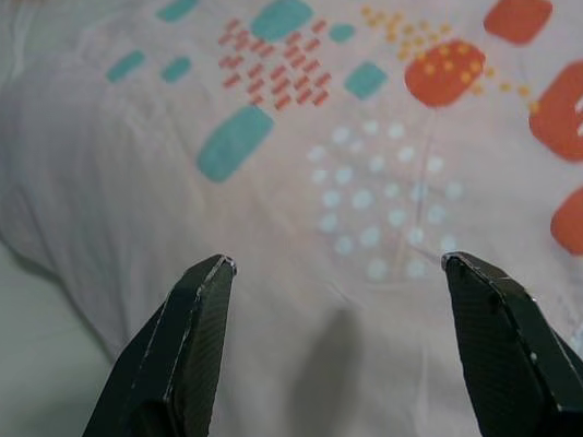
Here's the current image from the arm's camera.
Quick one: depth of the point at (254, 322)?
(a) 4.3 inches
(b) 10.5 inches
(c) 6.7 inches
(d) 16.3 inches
(c) 6.7 inches

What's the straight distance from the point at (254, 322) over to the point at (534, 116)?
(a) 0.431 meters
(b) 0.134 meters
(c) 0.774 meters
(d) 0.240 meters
(b) 0.134 meters

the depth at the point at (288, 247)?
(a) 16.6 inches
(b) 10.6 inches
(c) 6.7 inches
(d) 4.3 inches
(c) 6.7 inches

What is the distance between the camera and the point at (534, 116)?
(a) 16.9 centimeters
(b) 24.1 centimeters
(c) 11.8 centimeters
(a) 16.9 centimeters

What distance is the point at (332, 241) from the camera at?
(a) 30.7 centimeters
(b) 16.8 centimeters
(b) 16.8 centimeters

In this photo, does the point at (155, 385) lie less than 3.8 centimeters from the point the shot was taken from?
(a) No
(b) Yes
(a) No

